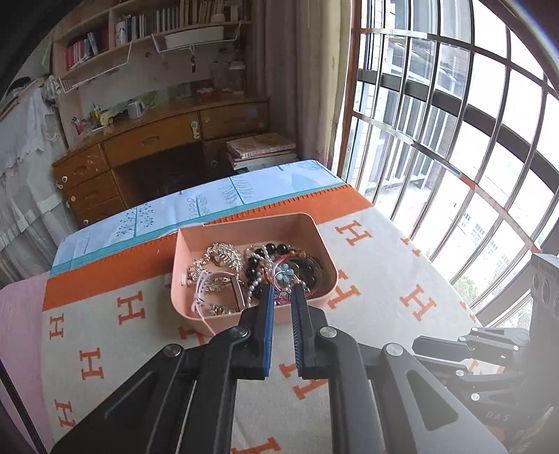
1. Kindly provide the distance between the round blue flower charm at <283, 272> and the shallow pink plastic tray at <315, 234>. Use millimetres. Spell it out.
Sixty-four millimetres
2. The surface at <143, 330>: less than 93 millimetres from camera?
No
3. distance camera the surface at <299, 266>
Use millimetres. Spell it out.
Two hundred fifty-eight millimetres
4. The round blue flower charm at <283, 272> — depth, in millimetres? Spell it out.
Two hundred forty-three millimetres
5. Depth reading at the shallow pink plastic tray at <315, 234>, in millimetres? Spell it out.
Two hundred sixty-six millimetres
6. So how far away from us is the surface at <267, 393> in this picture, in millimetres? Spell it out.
One hundred seventy millimetres
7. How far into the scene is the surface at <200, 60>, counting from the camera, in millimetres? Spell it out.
Nine hundred sixty-three millimetres
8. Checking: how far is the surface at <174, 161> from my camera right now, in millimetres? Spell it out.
One thousand one hundred seventy-six millimetres
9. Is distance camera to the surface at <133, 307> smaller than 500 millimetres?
Yes
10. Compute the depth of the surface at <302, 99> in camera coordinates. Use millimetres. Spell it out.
Six hundred ninety-two millimetres
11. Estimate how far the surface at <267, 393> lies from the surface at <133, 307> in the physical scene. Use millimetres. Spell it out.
One hundred ninety-nine millimetres
